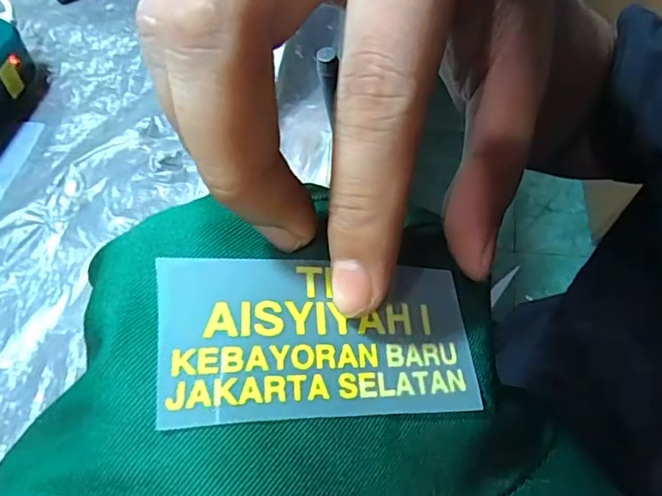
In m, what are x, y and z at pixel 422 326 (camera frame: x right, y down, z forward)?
(0.023, 0.019, 0.125)

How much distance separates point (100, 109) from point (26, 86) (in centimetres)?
5.5

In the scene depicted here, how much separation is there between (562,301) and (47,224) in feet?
1.032

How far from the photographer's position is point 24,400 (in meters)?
0.264

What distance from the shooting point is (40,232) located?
0.306 metres

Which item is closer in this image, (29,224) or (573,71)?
(573,71)

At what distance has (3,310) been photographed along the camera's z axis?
289 millimetres

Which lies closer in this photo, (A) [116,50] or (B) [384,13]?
(B) [384,13]

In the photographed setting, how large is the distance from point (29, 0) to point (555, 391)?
46.5 cm

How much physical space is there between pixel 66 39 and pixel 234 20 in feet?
1.169

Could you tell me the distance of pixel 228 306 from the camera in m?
0.115

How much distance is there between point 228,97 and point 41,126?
0.305 metres

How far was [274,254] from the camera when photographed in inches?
4.82

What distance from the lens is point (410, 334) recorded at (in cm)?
12.3

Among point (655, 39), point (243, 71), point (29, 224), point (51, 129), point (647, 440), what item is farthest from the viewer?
point (51, 129)

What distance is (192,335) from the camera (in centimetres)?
11.1

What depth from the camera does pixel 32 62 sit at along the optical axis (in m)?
0.377

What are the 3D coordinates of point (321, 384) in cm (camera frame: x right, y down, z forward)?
(-0.2, 2.9, 11.1)

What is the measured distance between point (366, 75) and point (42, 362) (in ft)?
0.790

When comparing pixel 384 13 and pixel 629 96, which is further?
pixel 629 96

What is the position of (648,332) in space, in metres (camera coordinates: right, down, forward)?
(0.155, 0.041, 0.239)

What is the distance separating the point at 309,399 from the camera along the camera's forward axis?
0.109m

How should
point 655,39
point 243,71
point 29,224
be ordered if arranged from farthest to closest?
point 29,224 > point 655,39 > point 243,71
